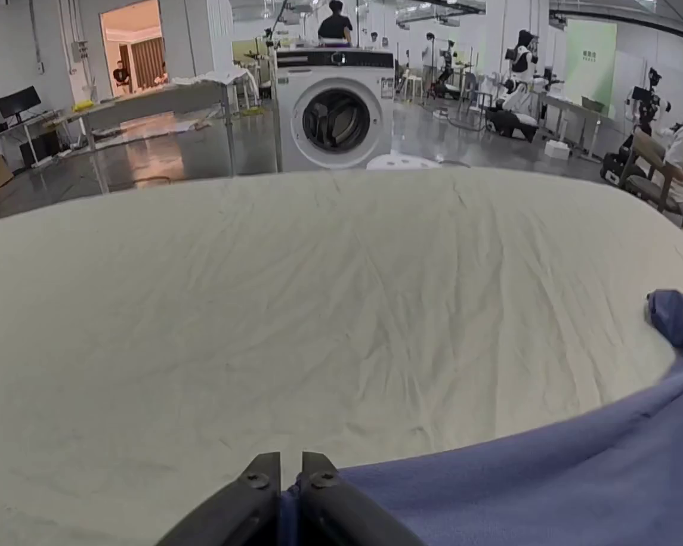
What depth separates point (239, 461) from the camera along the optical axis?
0.186m

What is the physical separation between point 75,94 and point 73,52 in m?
0.812

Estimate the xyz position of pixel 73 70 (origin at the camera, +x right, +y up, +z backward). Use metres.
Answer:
(-4.259, 3.638, -3.796)

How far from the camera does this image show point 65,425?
0.598 ft

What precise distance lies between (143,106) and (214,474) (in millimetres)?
1605

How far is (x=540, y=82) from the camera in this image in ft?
12.239

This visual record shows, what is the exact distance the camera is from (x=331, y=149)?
5.724 feet

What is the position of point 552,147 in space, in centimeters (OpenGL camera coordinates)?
(262.2, 157.5, -353.4)

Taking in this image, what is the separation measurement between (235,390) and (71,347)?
181 mm

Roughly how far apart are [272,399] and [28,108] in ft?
19.606

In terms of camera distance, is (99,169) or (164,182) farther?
(164,182)

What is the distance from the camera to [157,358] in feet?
0.818

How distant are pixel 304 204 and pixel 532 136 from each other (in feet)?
15.862

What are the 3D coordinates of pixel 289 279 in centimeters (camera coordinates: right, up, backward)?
(-5.4, -0.6, -34.7)

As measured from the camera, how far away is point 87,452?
0.170 meters

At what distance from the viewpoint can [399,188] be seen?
57.4 centimetres

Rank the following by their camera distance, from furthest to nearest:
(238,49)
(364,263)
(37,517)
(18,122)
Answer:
(238,49) → (18,122) → (364,263) → (37,517)

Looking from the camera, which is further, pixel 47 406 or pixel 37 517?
pixel 47 406

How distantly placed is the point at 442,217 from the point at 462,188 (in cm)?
15.3

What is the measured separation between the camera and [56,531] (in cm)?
11.6

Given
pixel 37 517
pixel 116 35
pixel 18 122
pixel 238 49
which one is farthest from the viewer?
pixel 238 49

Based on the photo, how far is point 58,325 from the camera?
10.59 inches

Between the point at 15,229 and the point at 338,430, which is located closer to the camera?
the point at 338,430
